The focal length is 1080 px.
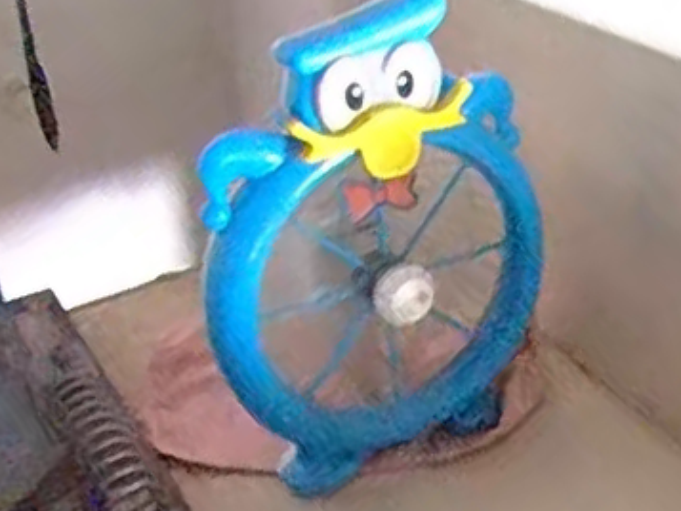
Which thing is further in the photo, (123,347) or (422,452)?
(123,347)

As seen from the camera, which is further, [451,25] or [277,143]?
[451,25]

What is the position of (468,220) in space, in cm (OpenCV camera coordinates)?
(8.8, -2.4, 73.4)

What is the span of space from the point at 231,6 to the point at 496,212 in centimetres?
65.5

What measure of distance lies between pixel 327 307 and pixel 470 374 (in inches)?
4.72

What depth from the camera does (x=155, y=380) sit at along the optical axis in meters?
0.844

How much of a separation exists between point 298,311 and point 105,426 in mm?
142

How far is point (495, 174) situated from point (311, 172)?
0.424 feet

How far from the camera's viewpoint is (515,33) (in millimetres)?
714

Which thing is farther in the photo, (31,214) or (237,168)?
(31,214)

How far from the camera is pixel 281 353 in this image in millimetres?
696

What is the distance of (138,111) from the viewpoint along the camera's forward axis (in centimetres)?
134.5

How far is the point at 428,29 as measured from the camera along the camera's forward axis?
0.621 m

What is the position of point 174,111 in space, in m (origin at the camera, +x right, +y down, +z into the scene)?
(-0.211, -0.184, 1.374)

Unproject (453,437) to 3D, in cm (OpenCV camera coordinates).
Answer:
(7.8, 12.6, 74.5)

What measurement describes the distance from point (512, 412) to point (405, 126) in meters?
0.239

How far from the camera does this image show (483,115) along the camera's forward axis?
0.664m

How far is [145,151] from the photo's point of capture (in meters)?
1.417

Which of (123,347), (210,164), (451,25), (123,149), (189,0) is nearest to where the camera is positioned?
(210,164)

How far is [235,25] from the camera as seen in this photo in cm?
132.5

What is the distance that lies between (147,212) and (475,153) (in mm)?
887

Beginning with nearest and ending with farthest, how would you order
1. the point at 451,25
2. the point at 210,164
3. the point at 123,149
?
the point at 210,164 < the point at 451,25 < the point at 123,149

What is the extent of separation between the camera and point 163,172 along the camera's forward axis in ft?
4.727
